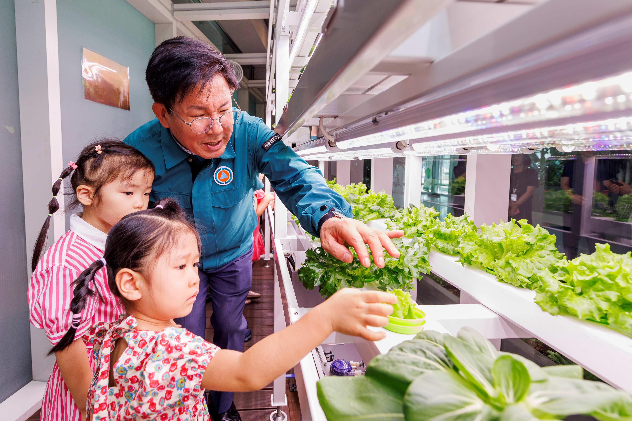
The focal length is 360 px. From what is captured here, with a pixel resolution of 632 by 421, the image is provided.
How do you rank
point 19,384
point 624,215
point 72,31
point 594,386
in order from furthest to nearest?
point 72,31 → point 19,384 → point 624,215 → point 594,386

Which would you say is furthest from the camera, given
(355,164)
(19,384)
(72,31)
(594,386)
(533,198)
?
(355,164)

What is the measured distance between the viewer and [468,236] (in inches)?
62.9

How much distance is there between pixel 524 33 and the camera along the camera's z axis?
0.33 m

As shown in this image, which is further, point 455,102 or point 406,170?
point 406,170

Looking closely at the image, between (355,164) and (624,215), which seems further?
(355,164)

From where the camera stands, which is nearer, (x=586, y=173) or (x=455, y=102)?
(x=455, y=102)

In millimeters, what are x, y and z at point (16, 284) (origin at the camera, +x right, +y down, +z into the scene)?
(-2256, 557, 2680)

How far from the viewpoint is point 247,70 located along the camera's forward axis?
10055 mm

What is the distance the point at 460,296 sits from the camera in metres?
2.62

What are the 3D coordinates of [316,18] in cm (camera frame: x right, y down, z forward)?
(0, -100, 184)

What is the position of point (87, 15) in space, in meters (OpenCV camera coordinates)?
(-2.23, -1.90, 3.47)

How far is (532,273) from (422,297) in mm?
2047

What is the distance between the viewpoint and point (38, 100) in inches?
103

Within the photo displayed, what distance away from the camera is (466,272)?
4.81 ft

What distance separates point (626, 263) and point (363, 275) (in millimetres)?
813

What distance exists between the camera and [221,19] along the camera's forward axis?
534 cm

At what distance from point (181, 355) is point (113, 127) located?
389cm

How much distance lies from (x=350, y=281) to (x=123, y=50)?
4322 millimetres

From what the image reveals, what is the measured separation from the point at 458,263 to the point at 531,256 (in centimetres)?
28

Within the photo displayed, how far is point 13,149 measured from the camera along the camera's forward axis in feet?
8.43

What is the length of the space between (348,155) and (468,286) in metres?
1.36

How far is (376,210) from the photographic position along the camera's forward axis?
2.86 meters
